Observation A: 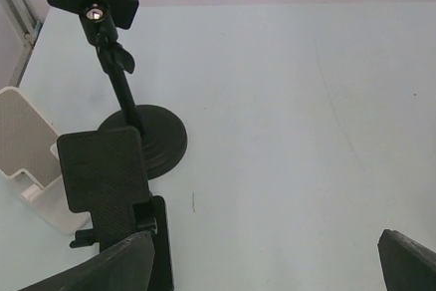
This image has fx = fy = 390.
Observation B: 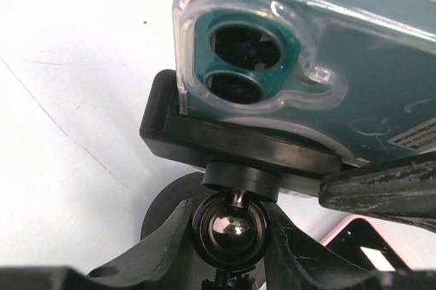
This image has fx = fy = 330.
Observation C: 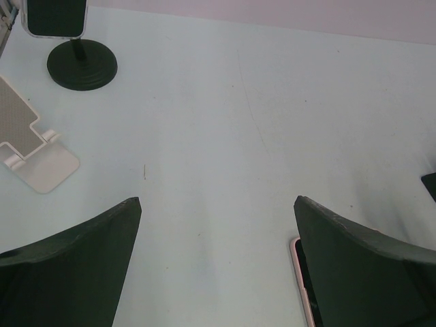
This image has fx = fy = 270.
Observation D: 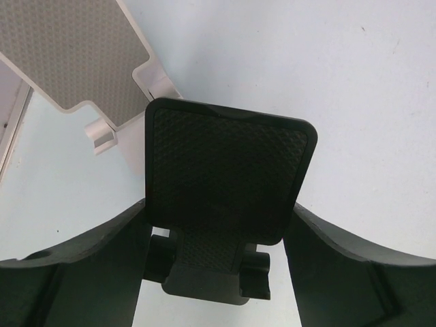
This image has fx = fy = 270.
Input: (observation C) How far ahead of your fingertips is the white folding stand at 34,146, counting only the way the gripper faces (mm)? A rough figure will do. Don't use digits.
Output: One hundred fifty-four millimetres.
